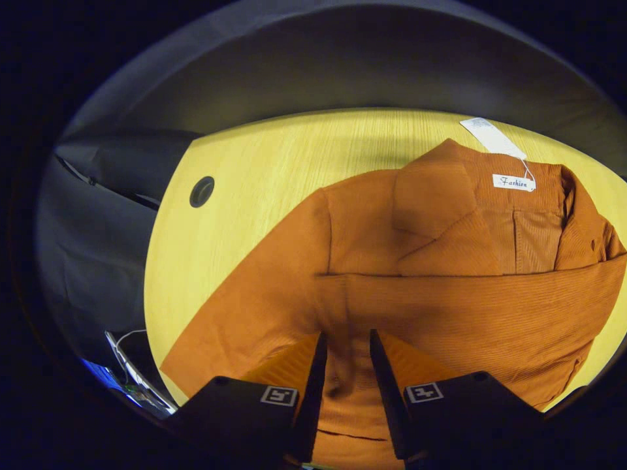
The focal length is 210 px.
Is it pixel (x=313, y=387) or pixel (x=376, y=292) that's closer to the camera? Pixel (x=313, y=387)
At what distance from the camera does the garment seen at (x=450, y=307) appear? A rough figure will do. 123 mm
